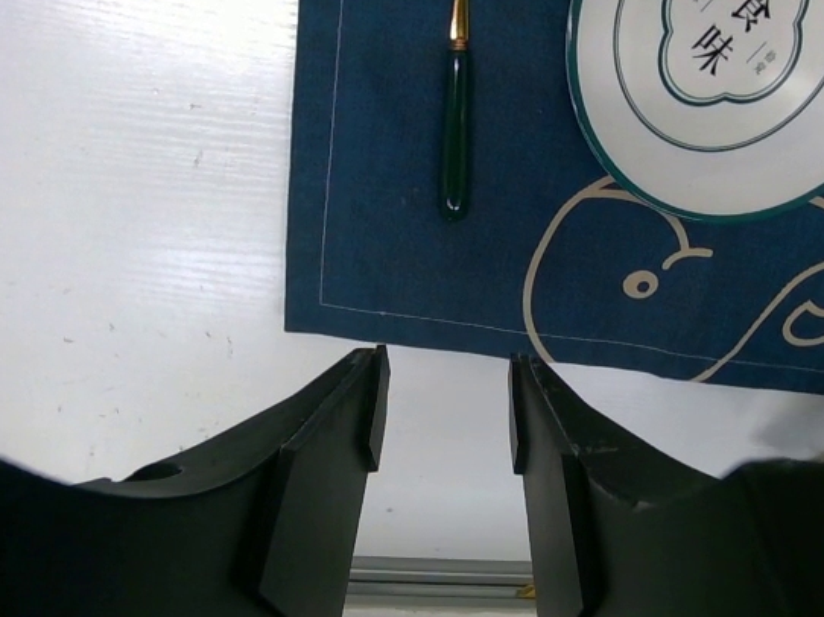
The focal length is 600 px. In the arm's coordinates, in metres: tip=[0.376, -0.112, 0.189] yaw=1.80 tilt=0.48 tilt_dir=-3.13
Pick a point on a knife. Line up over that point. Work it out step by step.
Knife: at (456, 172)
Spot straight below the gripper: (421, 195)
Offset right in the picture: about 0.018 m
Offset up in the picture: about 0.012 m
Picture right, in the arm's axes = (cos(yaw), sin(yaw)) = (cos(1.80), sin(1.80)) = (-0.227, 0.974)
Picture up, in the arm's axes = (-sin(yaw), cos(yaw)) = (-0.974, -0.227)
Move = offset right * picture right + offset up * picture up = 0.018 * (-0.227, 0.974) + 0.012 * (-0.974, -0.227) = (-0.016, 0.015) m
Goal = tip + move = (0.376, -0.112) + (-0.016, 0.015) = (0.360, -0.097) m
Length of the move = sqrt((-0.016)^2 + 0.015^2) = 0.022 m
Lined up to begin with (within 0.02 m)? 0.022 >= 0.02, so no
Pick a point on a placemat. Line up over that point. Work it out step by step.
Placemat: at (561, 269)
Spot straight below the gripper: (421, 195)
Offset right in the picture: about 0.077 m
Offset up in the picture: about -0.044 m
Picture right, in the arm's axes = (cos(yaw), sin(yaw)) = (cos(1.80), sin(1.80)) = (-0.227, 0.974)
Picture up, in the arm's axes = (-sin(yaw), cos(yaw)) = (-0.974, -0.227)
Move = offset right * picture right + offset up * picture up = 0.077 * (-0.227, 0.974) + (-0.044) * (-0.974, -0.227) = (0.025, 0.085) m
Goal = tip + move = (0.376, -0.112) + (0.025, 0.085) = (0.401, -0.027) m
Length of the move = sqrt(0.025^2 + 0.085^2) = 0.089 m
Lined up to begin with (within 0.02 m)? 0.089 >= 0.02, so no
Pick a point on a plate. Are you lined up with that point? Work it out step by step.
Plate: at (744, 61)
Spot straight below the gripper: (421, 195)
Offset right in the picture: about 0.159 m
Offset up in the picture: about 0.066 m
Picture right, in the arm's axes = (cos(yaw), sin(yaw)) = (cos(1.80), sin(1.80)) = (-0.227, 0.974)
Picture up, in the arm's axes = (-sin(yaw), cos(yaw)) = (-0.974, -0.227)
Move = offset right * picture right + offset up * picture up = 0.159 * (-0.227, 0.974) + 0.066 * (-0.974, -0.227) = (-0.100, 0.140) m
Goal = tip + move = (0.376, -0.112) + (-0.100, 0.140) = (0.276, 0.028) m
Length of the move = sqrt((-0.100)^2 + 0.140^2) = 0.172 m
Lined up (within 0.02 m)? 0.172 >= 0.02, so no
